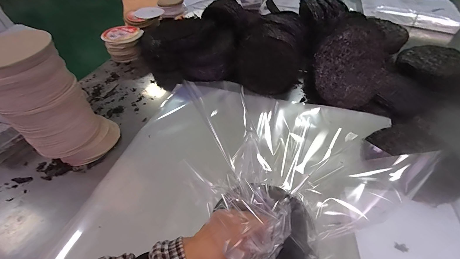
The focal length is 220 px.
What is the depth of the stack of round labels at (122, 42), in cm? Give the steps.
Opposite edges: (100, 35), (142, 35)
Actual size ~ 18.6 cm
Size in pixels = 142 - 100 = 42 px
Depth = focal length * actual size / size in pixels = 220 * 18.6 / 42 = 97.4 cm
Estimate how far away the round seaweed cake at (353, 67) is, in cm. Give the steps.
Opposite edges: (349, 25), (349, 108)
Actual size ~ 25.9 cm
Size in pixels = 108 - 25 = 83 px
Depth = focal length * actual size / size in pixels = 220 * 25.9 / 83 = 68.7 cm
